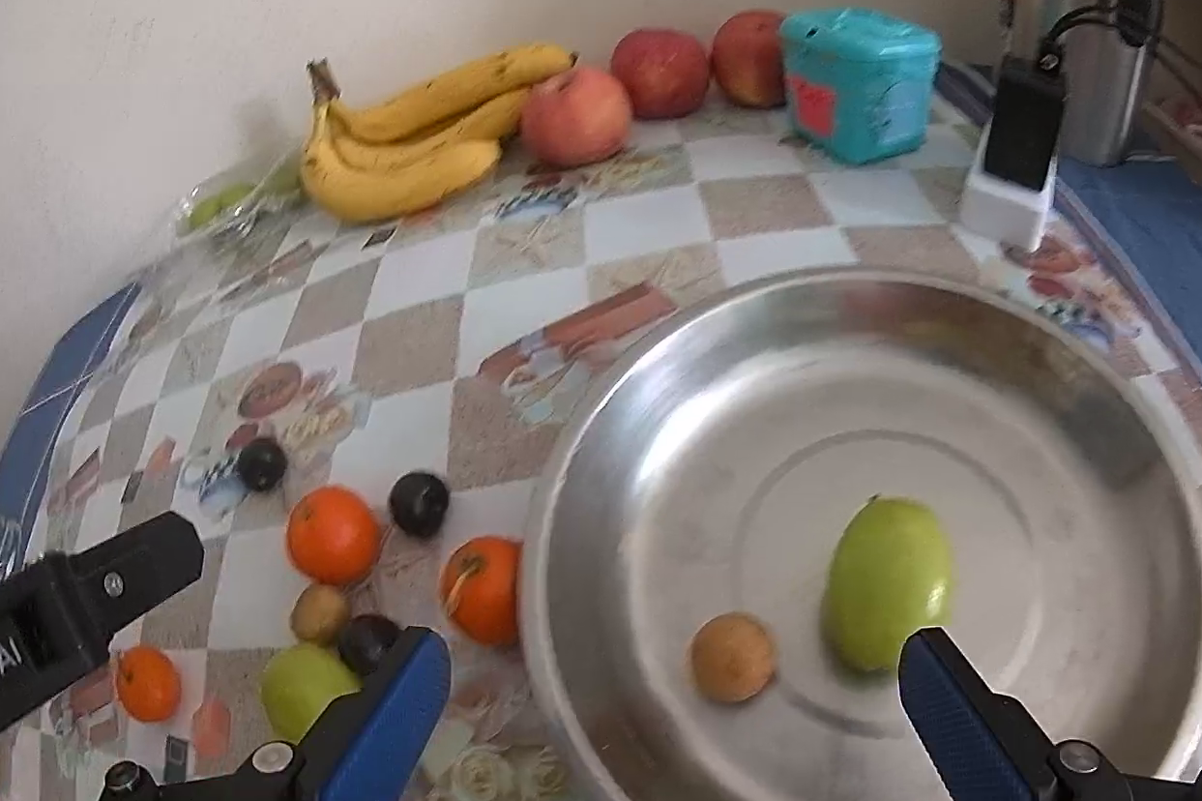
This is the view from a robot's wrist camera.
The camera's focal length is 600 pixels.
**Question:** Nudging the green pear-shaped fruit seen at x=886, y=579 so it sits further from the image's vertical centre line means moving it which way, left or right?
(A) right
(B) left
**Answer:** A

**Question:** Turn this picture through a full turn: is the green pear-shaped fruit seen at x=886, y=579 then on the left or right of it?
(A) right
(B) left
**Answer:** A

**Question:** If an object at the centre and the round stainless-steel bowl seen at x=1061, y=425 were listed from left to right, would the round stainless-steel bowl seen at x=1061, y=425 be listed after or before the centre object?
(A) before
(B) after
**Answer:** B

